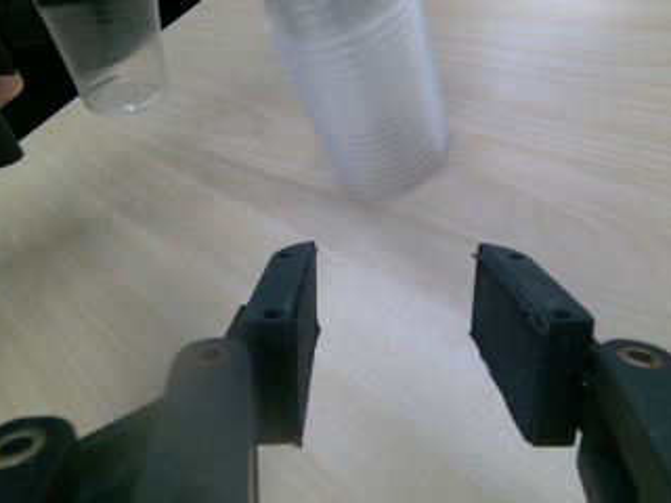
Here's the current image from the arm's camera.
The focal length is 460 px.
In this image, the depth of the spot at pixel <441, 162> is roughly 247mm.
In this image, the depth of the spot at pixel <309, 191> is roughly 273mm.
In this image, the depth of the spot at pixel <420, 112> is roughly 219mm.
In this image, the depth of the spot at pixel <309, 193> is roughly 272mm.
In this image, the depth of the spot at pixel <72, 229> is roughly 341mm.
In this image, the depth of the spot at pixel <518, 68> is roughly 274mm.
